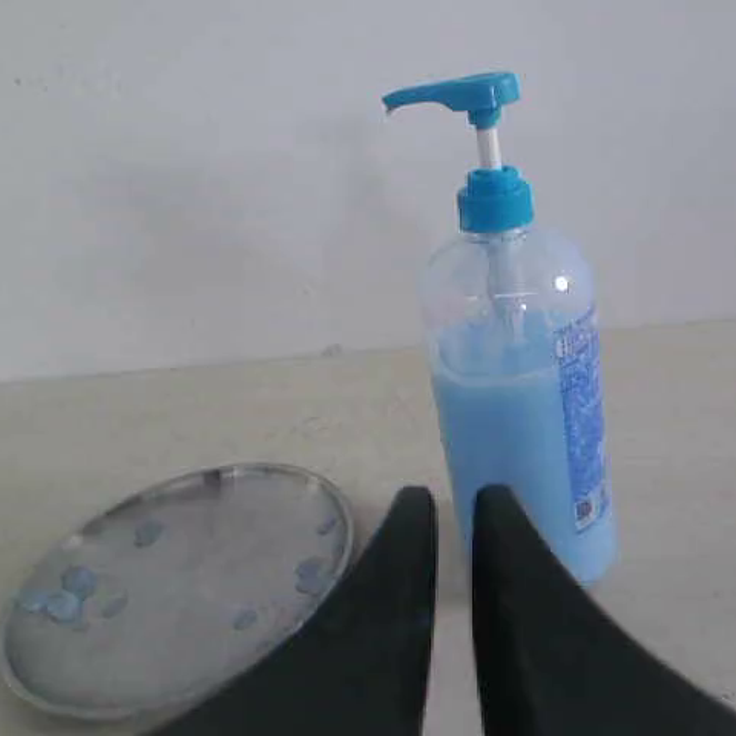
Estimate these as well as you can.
the blue bottle camera depth:
0.344 metres.
lateral correction for the blue bottle:
Right.
lateral correction for the steel plate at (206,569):
Left.
forward gap from fingertips along the tool axis to the steel plate:
0.301 metres.
the steel plate height off gripper centerline, wrist view:
Down 0.234 metres.
